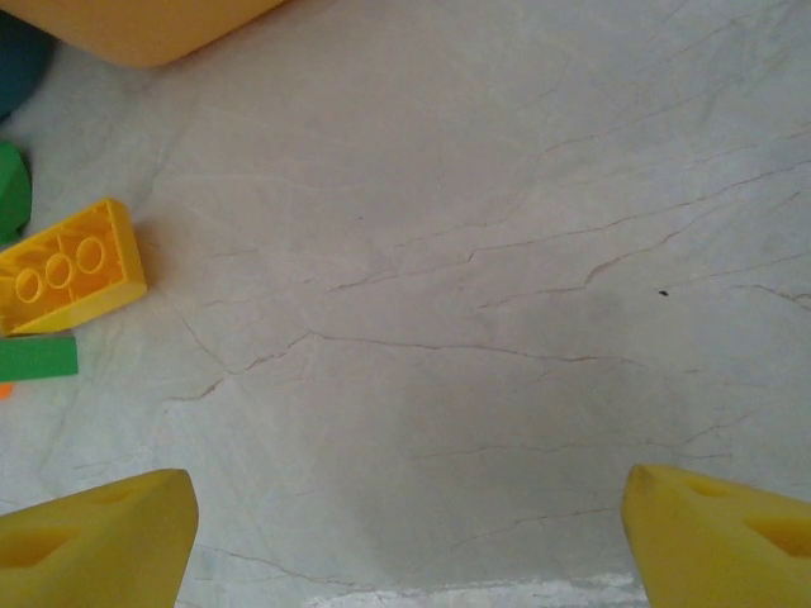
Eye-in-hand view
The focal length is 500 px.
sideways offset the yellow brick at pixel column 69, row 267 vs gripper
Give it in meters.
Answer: Close to 0.123m left.
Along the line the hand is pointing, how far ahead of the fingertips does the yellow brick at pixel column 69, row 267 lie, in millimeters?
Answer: 100mm.
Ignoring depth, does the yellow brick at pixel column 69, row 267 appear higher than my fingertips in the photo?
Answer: Yes.
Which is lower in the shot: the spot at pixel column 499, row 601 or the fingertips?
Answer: The spot at pixel column 499, row 601 is lower in the shot.
